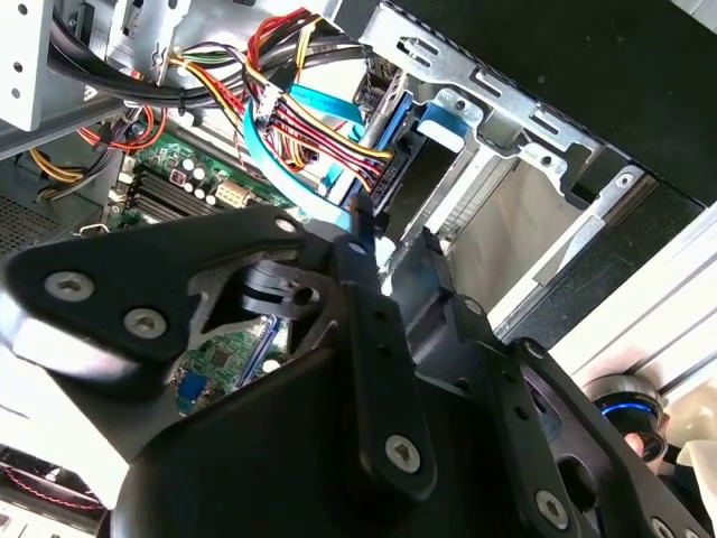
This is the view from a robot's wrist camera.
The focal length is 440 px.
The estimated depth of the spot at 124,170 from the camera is 32.5 centimeters.
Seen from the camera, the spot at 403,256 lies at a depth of 18.3 centimeters.
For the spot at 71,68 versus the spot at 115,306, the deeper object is the spot at 71,68.
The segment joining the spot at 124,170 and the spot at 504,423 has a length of 32.9 centimeters.
